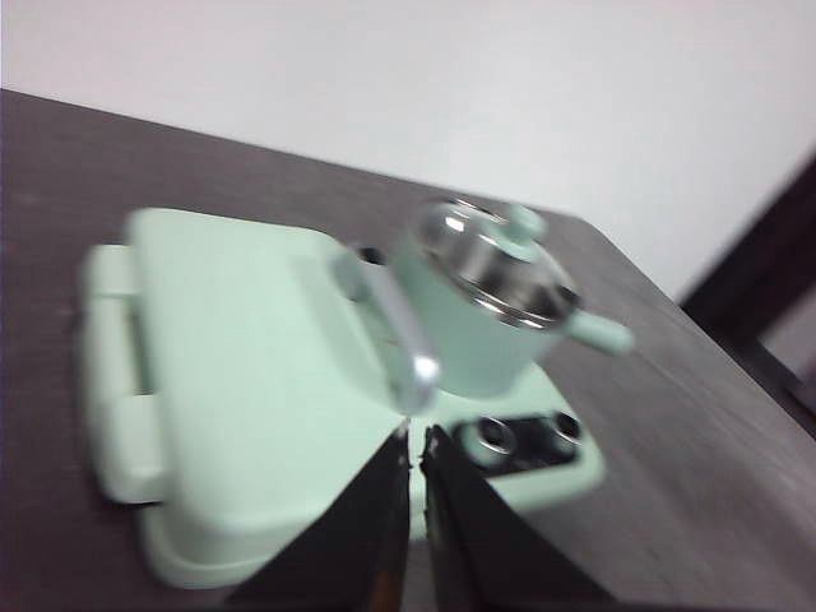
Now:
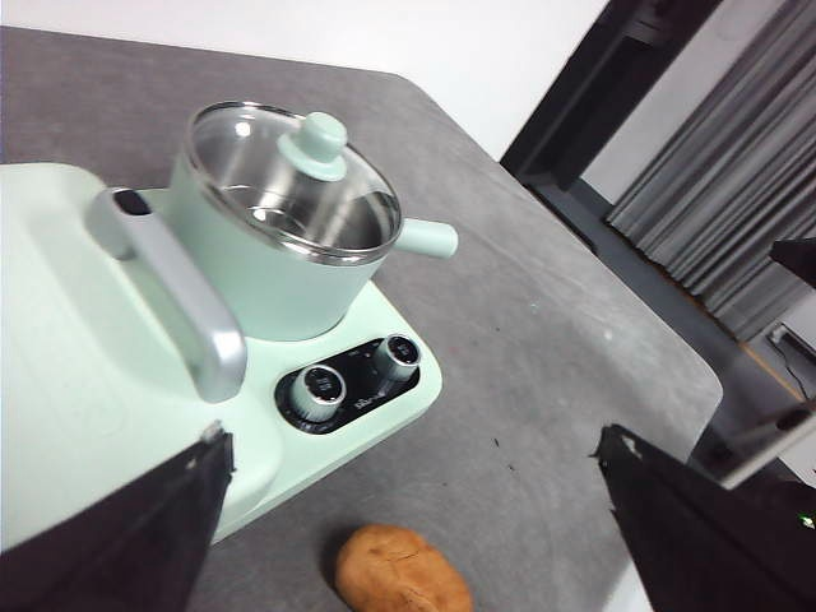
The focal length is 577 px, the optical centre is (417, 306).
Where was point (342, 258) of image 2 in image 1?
[526, 321]
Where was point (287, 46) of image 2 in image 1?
[483, 182]
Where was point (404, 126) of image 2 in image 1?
[579, 256]
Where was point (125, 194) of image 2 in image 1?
[366, 250]
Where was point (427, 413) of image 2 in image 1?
[584, 502]
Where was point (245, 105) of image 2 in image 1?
[460, 203]
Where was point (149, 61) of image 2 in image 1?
[376, 183]
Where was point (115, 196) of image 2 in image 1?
[359, 250]
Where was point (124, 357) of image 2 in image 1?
[346, 367]
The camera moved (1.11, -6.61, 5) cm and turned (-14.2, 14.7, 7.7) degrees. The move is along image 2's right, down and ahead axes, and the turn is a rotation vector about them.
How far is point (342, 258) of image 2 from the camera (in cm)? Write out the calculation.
Same point in image 1: (526, 321)
Lens distortion: small
Corrected for the turn = (526, 321) rotated by (14.2, -14.7, -7.7) degrees = (368, 171)
Parallax in y = 171 - 258 = -87 px
Pixels from centre = 171 - 306 = -135 px
Depth = (focal length · move down - pixels from centre · move ahead) / parallax = (577 · (-6.61) - (-135) · 5) / (-87) = (-3813.97 - (-675)) / (-87) = -3138.97 / (-87) = 36.1 cm
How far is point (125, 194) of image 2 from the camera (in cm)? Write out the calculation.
Same point in image 1: (366, 250)
Lens distortion: small
Corrected for the turn = (366, 250) rotated by (14.2, -14.7, -7.7) degrees = (183, 109)
Parallax in y = 109 - 194 = -85 px
Pixels from centre = 109 - 306 = -197 px
Depth = (focal length · move down - pixels from centre · move ahead) / parallax = (577 · (-6.61) - (-197) · 5) / (-85) = (-3813.97 - (-985)) / (-85) = -2828.97 / (-85) = 33.3 cm
